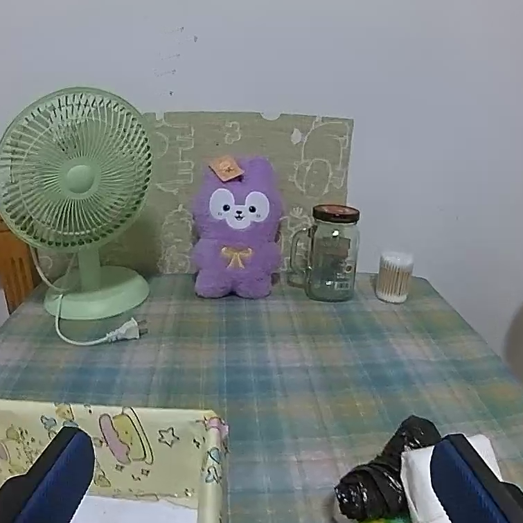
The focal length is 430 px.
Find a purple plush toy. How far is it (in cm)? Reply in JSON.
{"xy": [237, 213], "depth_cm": 62.4}
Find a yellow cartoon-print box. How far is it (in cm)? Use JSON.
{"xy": [152, 454], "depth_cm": 27.3}
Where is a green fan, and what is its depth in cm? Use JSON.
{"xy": [72, 163], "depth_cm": 45.2}
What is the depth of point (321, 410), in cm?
42.2
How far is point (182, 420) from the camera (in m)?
0.266
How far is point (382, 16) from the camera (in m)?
0.568
